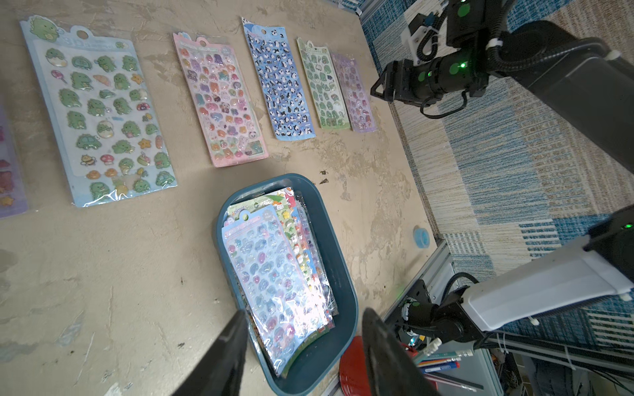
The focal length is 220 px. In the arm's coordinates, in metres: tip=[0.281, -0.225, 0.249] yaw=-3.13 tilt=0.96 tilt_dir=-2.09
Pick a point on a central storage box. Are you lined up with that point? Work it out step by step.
Central storage box: at (308, 363)
Going straight down, the gripper lands at: (196, 286)
Error right in the image ≈ 0.144 m
Error up in the image ≈ -0.094 m
Image right, in the arm's axes = (cos(yaw), sin(yaw)) = (cos(-3.13), sin(-3.13)) = (-1.000, -0.012)
Image up, in the arm's axes = (-sin(yaw), cos(yaw)) = (0.012, -1.000)
Move = error right × image right + error up × image up = 0.144 × (-1.000, -0.012) + (-0.094) × (0.012, -1.000) = (-0.145, 0.092) m
New position = tip + move = (0.281, -0.225) + (-0.145, 0.092) = (0.136, -0.133) m
Distance to move = √((-0.145)² + 0.092²) = 0.172 m
Lined up (within 0.02 m)? 0.172 ≥ 0.02, so no
